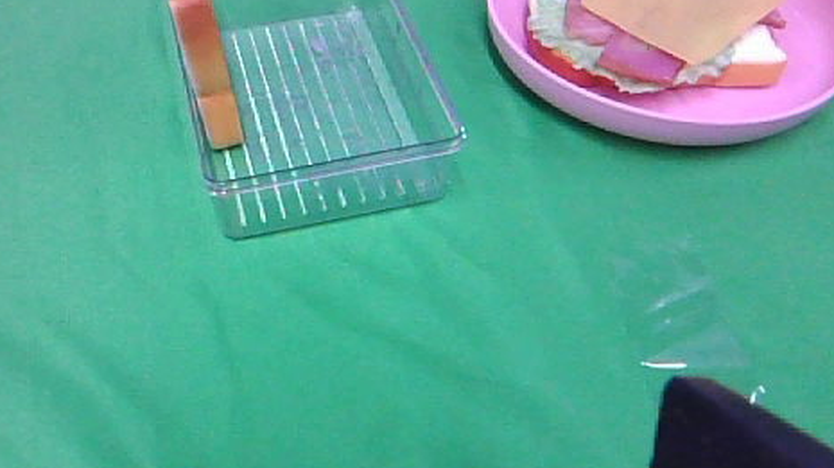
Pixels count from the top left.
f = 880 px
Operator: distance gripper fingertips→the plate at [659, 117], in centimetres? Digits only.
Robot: 40.3
